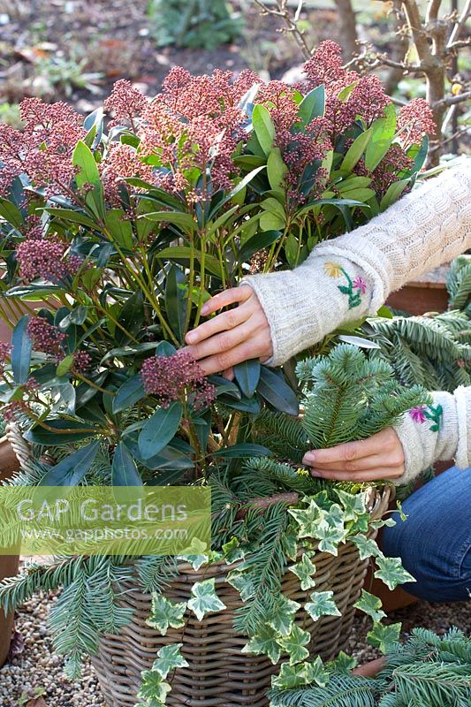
measured depth of the knitted sleeve cuff @ (310,301) (m): 1.43
the ivy leaf @ (165,613) range from camera (m): 1.40
range the ivy leaf @ (165,613) to the spot at pixel (245,133) (m): 0.53
depth to the spot at pixel (266,484) (m): 1.49
